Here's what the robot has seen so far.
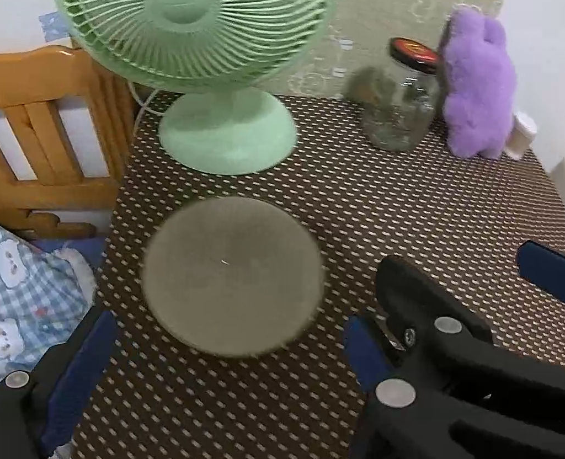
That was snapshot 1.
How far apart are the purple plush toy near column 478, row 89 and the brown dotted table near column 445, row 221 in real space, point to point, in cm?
20.1
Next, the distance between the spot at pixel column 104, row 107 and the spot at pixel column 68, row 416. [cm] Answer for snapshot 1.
45.8
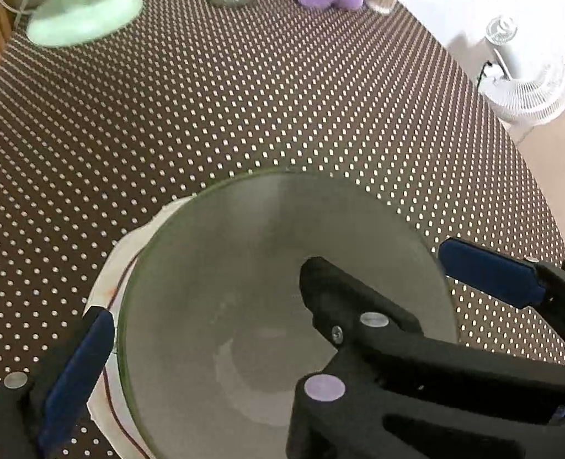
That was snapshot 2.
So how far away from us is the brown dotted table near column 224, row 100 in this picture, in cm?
31.5
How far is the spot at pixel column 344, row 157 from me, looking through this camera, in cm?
31.4
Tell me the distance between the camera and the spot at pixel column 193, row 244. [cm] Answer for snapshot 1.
24.5
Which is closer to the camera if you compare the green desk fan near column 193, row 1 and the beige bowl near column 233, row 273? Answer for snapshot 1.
green desk fan
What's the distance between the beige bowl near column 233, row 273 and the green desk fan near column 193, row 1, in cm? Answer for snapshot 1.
18.9
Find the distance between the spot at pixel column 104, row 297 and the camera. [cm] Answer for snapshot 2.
17.4
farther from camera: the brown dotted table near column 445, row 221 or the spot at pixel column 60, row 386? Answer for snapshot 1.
brown dotted table near column 445, row 221
